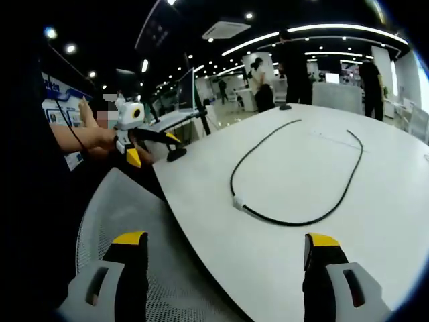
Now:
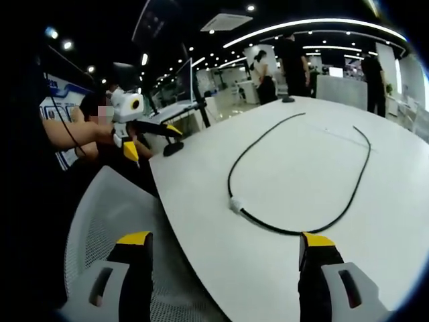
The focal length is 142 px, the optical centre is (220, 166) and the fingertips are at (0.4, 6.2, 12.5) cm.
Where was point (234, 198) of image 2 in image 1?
[236, 196]
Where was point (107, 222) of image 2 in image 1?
[115, 222]
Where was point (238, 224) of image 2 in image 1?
[241, 219]
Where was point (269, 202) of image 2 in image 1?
[267, 199]
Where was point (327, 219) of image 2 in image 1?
[319, 213]
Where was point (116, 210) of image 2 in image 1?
[126, 209]
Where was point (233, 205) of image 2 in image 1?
[236, 202]
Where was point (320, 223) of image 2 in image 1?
[313, 215]
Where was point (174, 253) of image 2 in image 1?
[182, 252]
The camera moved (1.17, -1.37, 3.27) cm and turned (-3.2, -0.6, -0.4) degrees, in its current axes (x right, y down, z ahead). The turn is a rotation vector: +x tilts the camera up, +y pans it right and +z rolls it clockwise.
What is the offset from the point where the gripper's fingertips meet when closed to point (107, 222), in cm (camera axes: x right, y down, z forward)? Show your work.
Match in image 1: (115, 222)
Lens distortion: too large to triangulate
Estimated depth ≈ 18.8 cm
Right of the camera ≈ -21.3 cm
Down from the camera ≈ 10.5 cm
From the fingertips = (right, down, depth) − fingertips = (-21.3, 10.5, 18.8) − (0.4, 6.2, 12.5) = (-21.7, 4.3, 6.3) cm
If I closed now, would that point be between the fingertips? no
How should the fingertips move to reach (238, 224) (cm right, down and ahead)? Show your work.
Match in image 1: (241, 219)
Lens distortion: small
Corrected for the turn = (241, 219) rotated by (3.2, 0.6, 0.4) degrees = (242, 210)
Disparity in y = 210 − 224 = -14 px
Pixels from centre = 210 − 166 = 44 px
Depth = (focal length × move down − pixels from centre × move ahead) ÷ disparity = (142 × (-1.37) − 44 × 3.27) ÷ (-14) = (-194.54 − 143.88) ÷ (-14) = -338.42 ÷ (-14) = 24.2 cm
Right of the camera ≈ 3.2 cm
Down from the camera ≈ 10.5 cm
From the fingertips = (right, down, depth) − fingertips = (3.2, 10.5, 24.2) − (0.4, 6.2, 12.5) = (2.8, 4.3, 11.7) cm
If I closed now, would that point be between the fingertips? no
